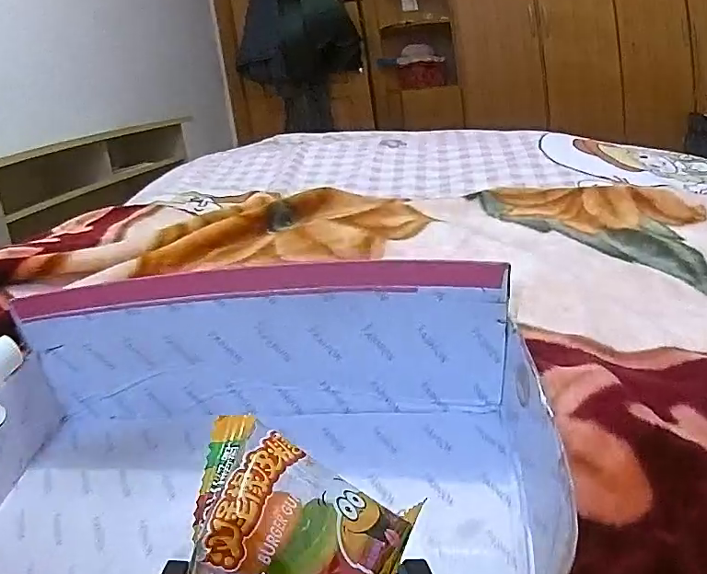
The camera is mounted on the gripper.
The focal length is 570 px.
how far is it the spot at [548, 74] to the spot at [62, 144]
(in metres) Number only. 2.2
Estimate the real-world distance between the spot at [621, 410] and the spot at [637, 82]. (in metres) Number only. 2.8
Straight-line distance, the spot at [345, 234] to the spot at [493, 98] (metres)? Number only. 2.3
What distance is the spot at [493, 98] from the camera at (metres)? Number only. 2.7
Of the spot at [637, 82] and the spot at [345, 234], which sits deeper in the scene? spot at [637, 82]
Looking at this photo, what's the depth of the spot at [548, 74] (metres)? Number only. 2.6
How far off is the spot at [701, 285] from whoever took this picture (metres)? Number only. 0.5
